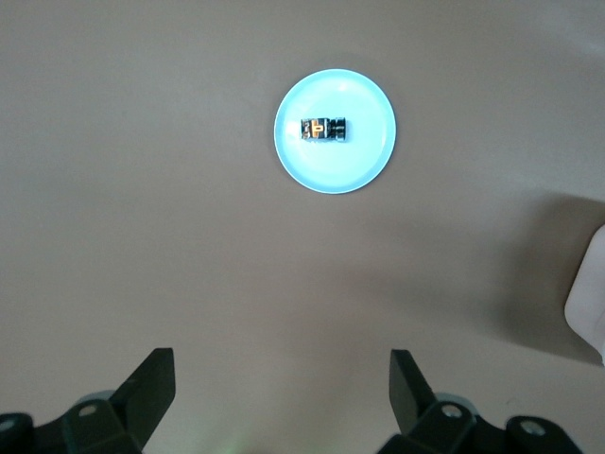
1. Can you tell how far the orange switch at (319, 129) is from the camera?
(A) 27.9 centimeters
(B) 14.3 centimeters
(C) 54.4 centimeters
C
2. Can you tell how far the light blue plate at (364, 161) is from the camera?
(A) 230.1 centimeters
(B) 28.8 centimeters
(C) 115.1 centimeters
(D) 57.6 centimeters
D
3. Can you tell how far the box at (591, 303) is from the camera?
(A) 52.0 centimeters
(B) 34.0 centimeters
A
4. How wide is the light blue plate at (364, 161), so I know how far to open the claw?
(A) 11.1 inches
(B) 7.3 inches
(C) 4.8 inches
B
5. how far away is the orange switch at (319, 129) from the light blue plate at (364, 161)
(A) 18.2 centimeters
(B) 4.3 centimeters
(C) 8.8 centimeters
C
